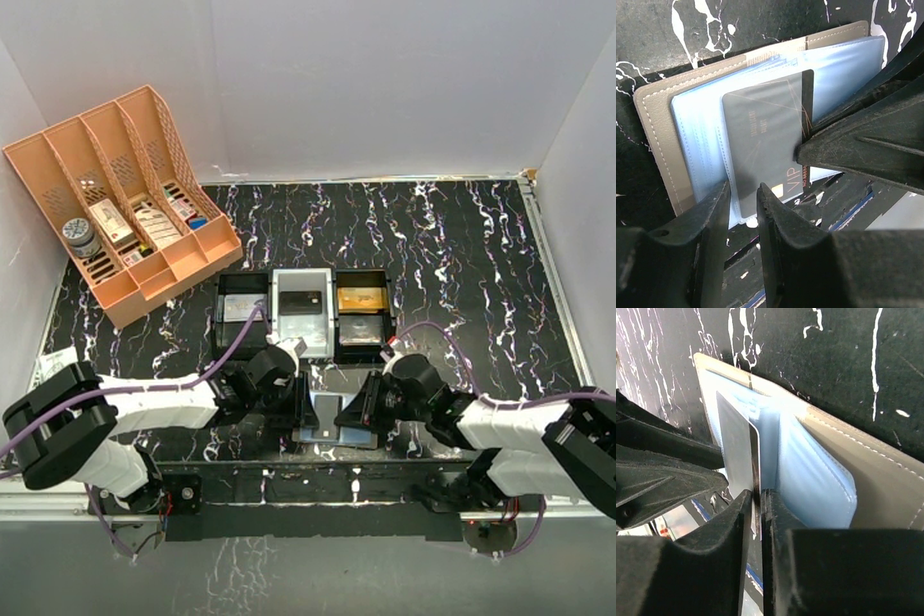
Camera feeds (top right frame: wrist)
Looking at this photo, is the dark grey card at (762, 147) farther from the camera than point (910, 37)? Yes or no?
no
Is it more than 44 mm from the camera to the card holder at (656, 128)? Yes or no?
yes
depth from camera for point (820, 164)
15.4 cm
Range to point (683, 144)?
11.6 cm
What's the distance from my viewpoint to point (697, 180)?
12.9 cm
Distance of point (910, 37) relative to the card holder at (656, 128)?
22.8 cm
